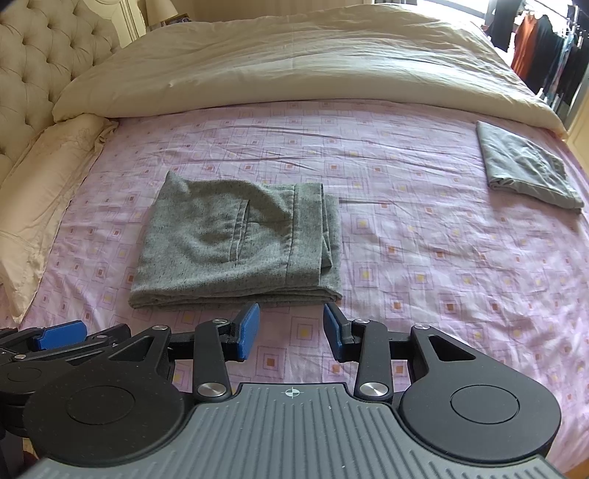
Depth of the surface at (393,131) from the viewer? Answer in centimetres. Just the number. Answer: 55.1
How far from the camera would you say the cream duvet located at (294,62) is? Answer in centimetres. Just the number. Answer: 65.9
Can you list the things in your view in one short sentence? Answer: I can see a bed with a tufted headboard, a patterned sheet, cream bedding, folded grey fabric, hanging clothes and a black gripper with blue fingertips.
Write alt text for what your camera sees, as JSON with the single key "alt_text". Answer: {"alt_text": "A robot gripper above a bed with folded grey fabric lying on a pink patterned sheet."}
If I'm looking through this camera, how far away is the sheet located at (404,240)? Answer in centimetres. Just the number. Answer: 39.7
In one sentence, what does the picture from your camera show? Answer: It shows my gripper held over a bed where grey fabric items are laid out on a pink patterned sheet, with clothes hanging in the background.
